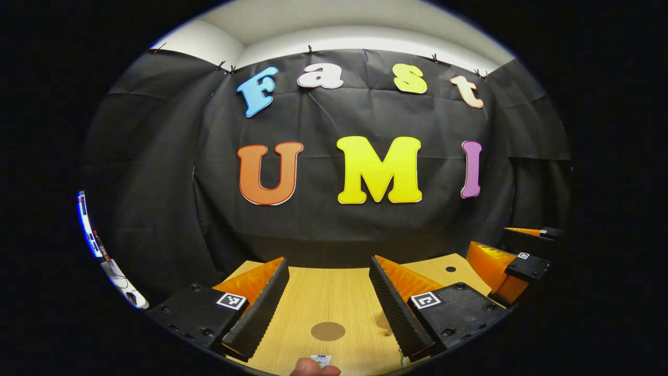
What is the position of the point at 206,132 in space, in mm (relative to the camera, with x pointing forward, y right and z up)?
(644, -674, 353)

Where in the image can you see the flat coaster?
(327, 330)

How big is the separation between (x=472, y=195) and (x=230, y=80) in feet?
4.852

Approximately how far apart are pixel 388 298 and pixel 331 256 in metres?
0.635

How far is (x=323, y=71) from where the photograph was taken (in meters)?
0.632

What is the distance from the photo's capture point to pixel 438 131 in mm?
636

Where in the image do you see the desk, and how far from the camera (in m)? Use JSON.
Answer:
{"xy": [324, 297], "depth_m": 0.419}

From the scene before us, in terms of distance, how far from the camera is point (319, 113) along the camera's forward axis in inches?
25.50

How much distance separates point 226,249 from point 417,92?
4.354ft

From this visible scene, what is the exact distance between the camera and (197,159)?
0.643 meters

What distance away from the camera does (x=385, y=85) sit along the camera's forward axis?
63.4cm

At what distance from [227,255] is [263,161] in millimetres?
569

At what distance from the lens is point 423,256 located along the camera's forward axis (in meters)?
0.676

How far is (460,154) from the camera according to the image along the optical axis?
60.3cm

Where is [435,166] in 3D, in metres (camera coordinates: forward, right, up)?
(0.646, 0.460, 0.126)

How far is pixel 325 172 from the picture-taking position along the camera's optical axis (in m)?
0.661
